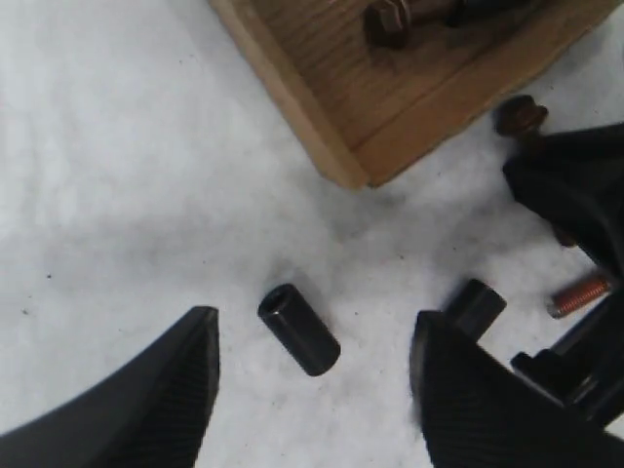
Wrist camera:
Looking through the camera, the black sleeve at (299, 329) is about 17.6 centimeters away.
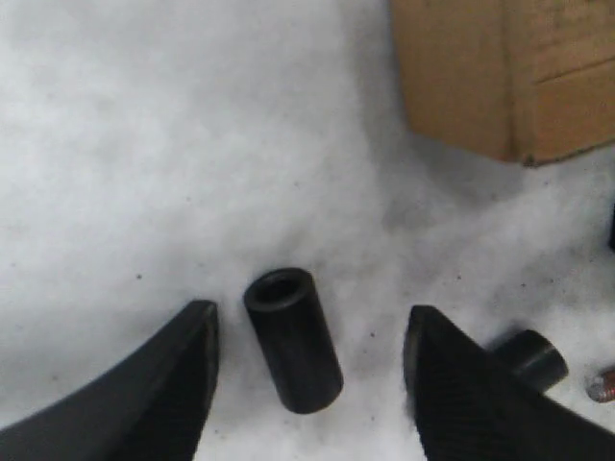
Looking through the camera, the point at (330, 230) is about 11.9 centimeters away.
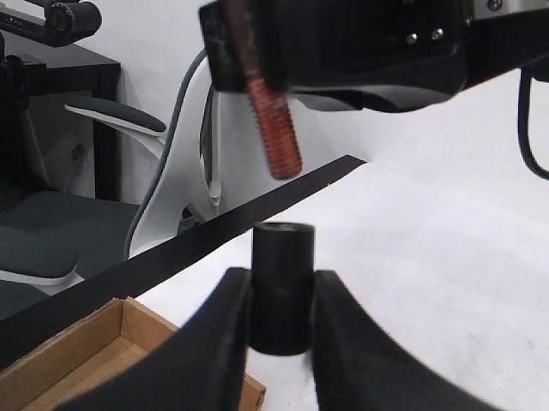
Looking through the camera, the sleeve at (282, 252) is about 10.8 centimeters away.
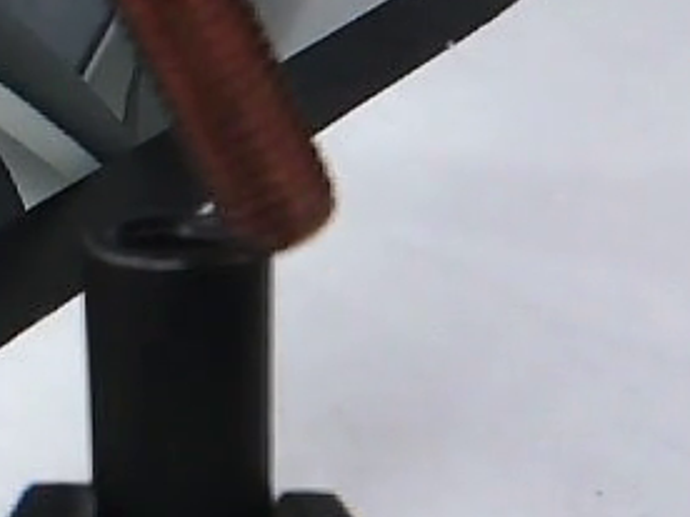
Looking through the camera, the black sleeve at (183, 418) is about 10.5 centimeters away.
